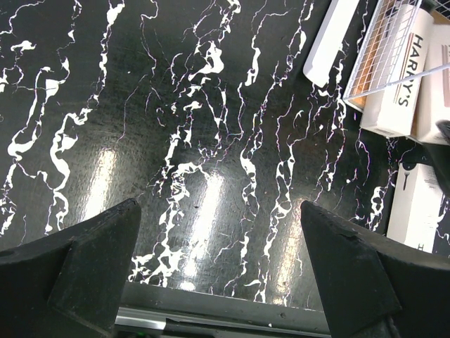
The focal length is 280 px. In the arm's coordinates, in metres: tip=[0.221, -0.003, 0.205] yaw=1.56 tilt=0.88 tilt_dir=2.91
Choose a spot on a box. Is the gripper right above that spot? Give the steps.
Box: pixel (418, 195)
Where the gripper would land: (182, 184)
Gap right in the picture: about 0.332 m
Gap up in the picture: about -0.014 m
Picture right, in the arm's axes = (cos(yaw), sin(yaw)) = (cos(1.56), sin(1.56)) = (0.011, 1.000)
Picture up, in the arm's axes = (-sin(yaw), cos(yaw)) = (-1.000, 0.011)
Move = gap right * picture right + gap up * picture up = 0.332 * (0.011, 1.000) + (-0.014) * (-1.000, 0.011) = (0.018, 0.332) m
Goal = tip + move = (0.221, -0.003) + (0.018, 0.332) = (0.239, 0.329) m
Length of the move = sqrt(0.018^2 + 0.332^2) = 0.332 m
Lined up (within 0.02 m)? 0.332 >= 0.02, so no
